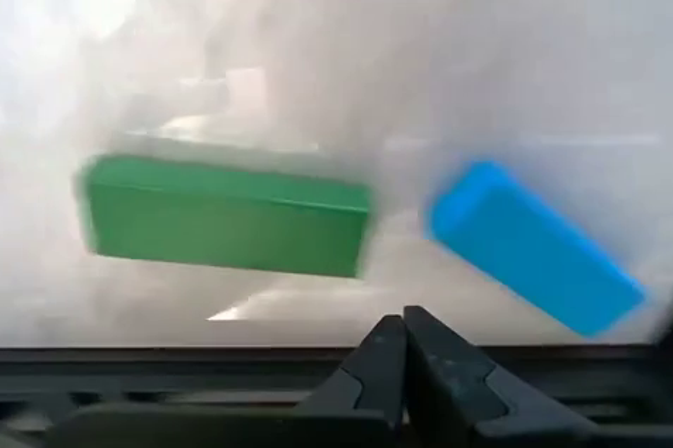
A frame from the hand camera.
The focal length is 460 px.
Which way should the green block at (x=179, y=212) slide to reach the farther side edge of the photo, left or right?

Right.

A point further along the ray from the green block at (x=179, y=212) past the blue block at (x=494, y=223) lies on which side of the blue block at (x=494, y=223), left or right?

Right.

